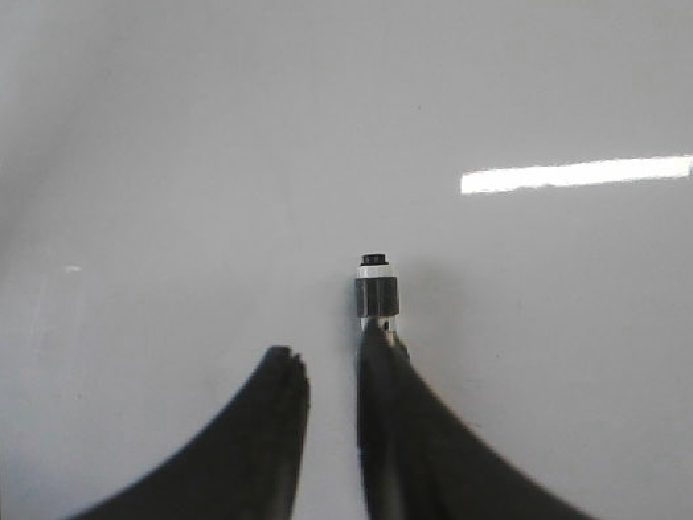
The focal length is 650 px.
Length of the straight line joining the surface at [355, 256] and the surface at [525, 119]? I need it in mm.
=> 125 millimeters
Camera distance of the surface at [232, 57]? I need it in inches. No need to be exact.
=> 16 inches
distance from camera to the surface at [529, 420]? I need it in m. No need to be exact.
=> 0.38 meters
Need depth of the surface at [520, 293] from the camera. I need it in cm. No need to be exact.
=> 37 centimeters
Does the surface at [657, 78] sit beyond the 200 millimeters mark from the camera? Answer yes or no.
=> yes
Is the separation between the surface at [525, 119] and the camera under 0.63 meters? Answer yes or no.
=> yes
